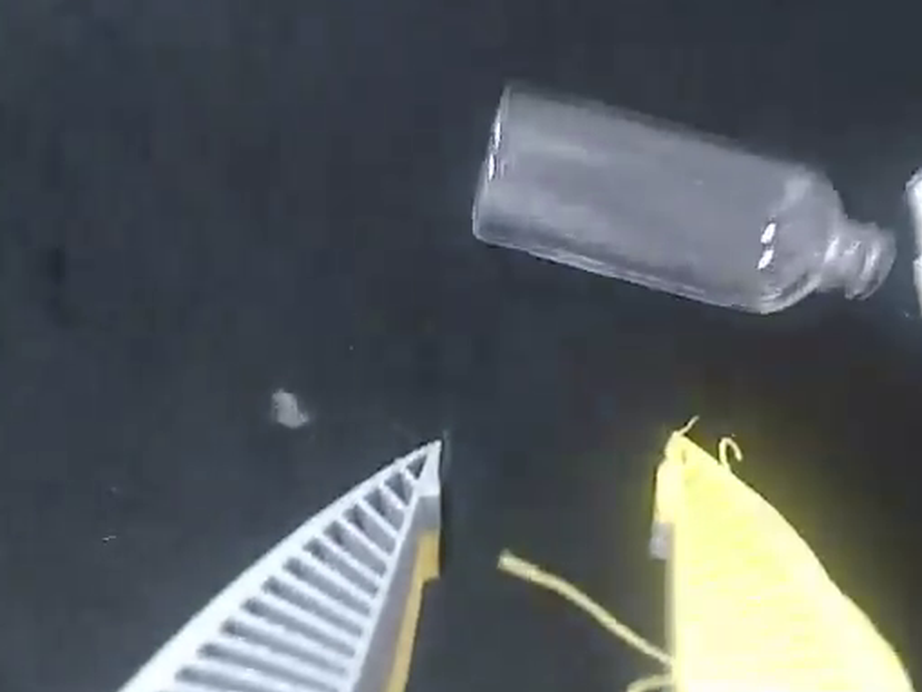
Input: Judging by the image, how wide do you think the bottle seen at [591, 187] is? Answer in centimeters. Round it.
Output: 4 cm
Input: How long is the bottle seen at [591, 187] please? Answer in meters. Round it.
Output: I'd put the bottle seen at [591, 187] at 0.11 m.
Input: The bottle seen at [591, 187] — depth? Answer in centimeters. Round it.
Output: It's roughly 21 cm from the lens.
